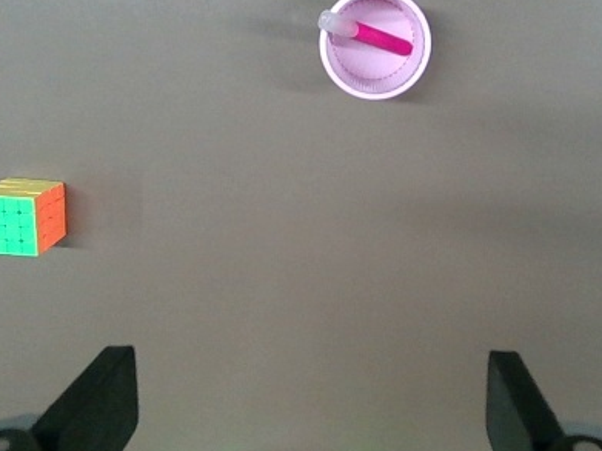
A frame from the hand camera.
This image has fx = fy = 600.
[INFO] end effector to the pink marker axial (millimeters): 319
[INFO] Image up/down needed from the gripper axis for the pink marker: up
